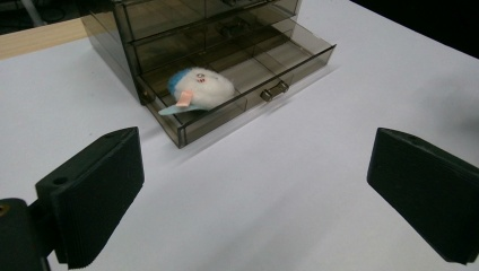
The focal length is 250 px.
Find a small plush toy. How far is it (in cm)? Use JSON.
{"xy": [200, 88], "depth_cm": 21.2}
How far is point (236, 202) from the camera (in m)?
0.197
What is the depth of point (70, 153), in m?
0.209
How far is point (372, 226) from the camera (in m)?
0.196
